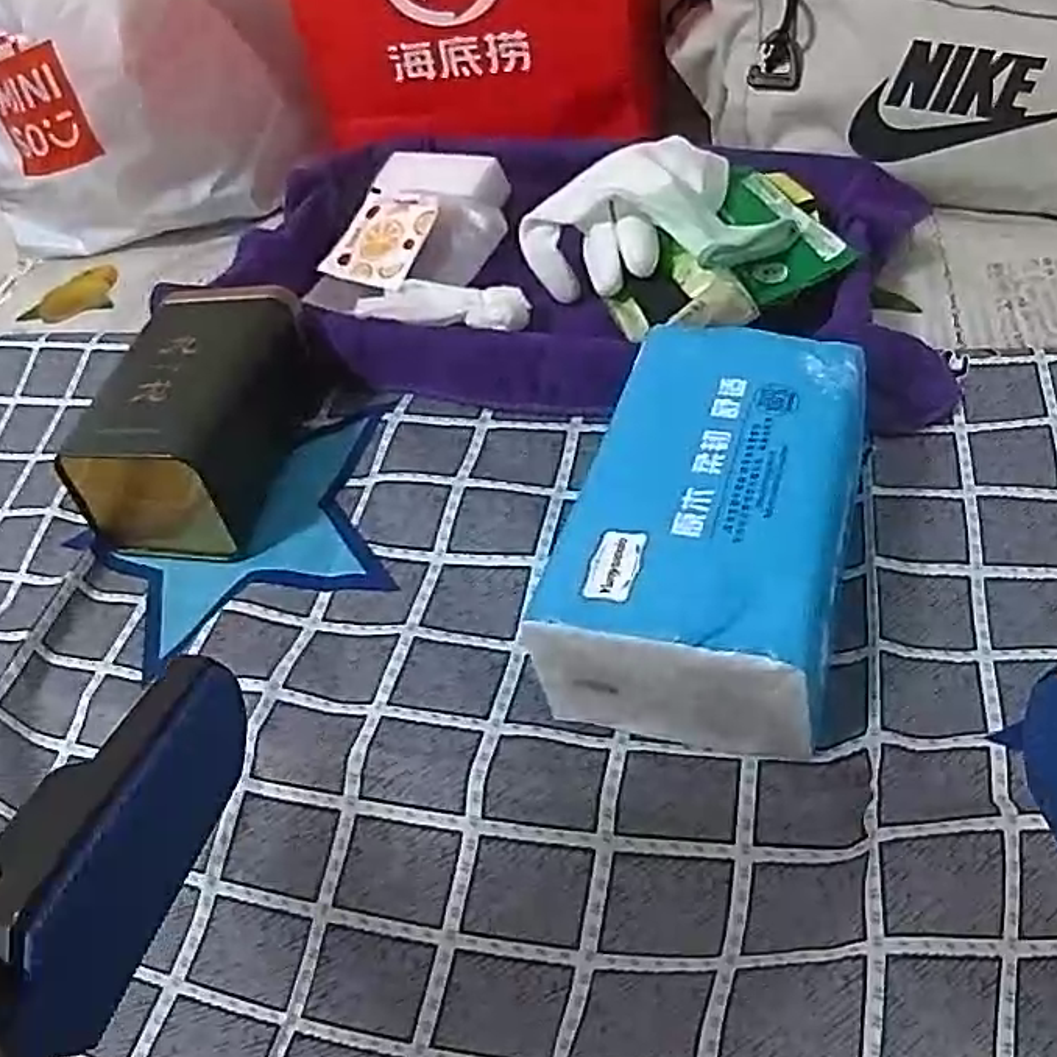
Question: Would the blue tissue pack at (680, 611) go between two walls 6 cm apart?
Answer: no

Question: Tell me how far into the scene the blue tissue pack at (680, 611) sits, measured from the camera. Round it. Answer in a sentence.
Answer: In this image, the depth of the blue tissue pack at (680, 611) is roughly 27 cm.

